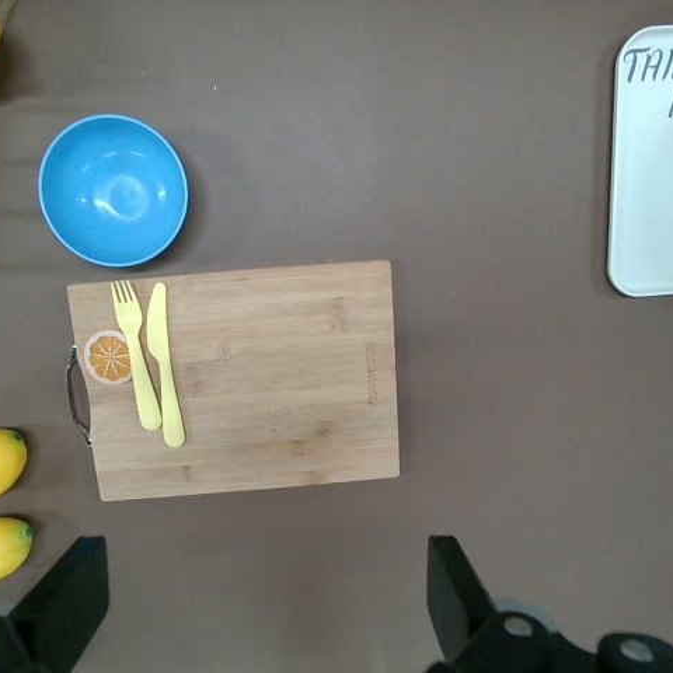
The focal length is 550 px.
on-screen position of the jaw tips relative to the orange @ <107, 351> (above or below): below
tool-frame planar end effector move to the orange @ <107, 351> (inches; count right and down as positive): [-7.5, -0.7]
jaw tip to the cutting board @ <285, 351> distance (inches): 16.0
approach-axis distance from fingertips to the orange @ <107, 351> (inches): 15.6
